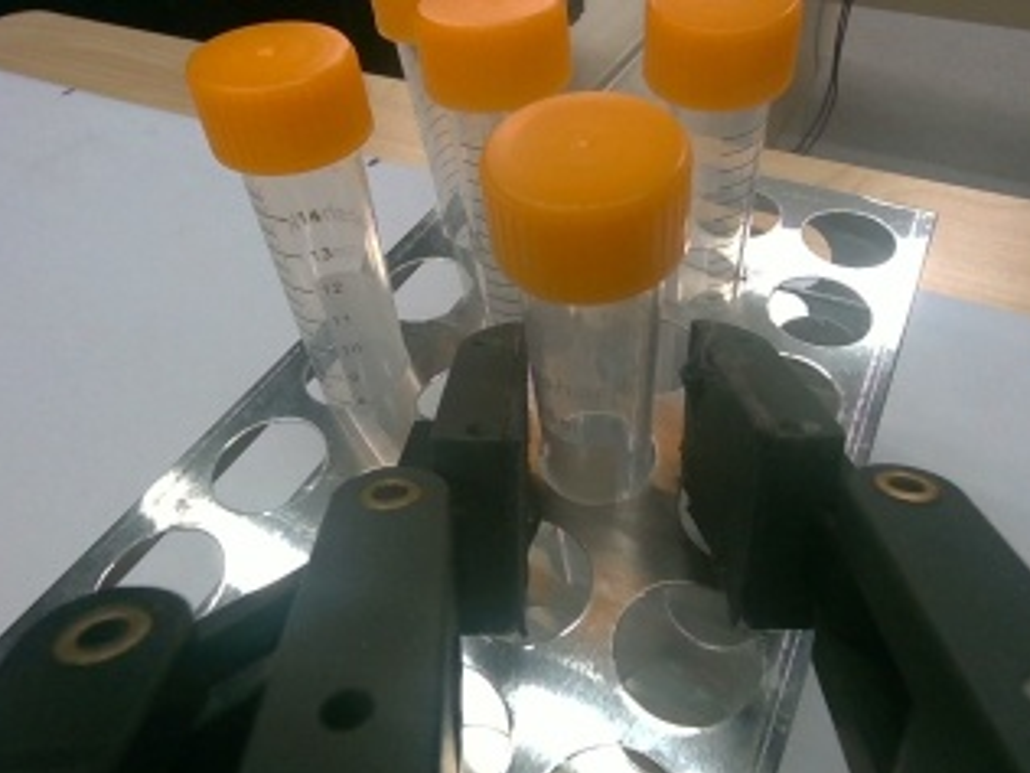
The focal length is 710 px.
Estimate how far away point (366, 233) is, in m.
0.104
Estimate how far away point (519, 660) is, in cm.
9.2
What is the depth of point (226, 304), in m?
0.254
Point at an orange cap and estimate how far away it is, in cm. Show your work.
Location: (275, 79)
Edge pixels: (202, 123), (359, 71)
Size in the image = sqrt((359 - 202)^2 + (123 - 71)^2) = 165 px
Physical size: about 2.0 cm
Distance = focal length * physical size / size in the image = 710 * 2.0 / 165 = 8.6 cm
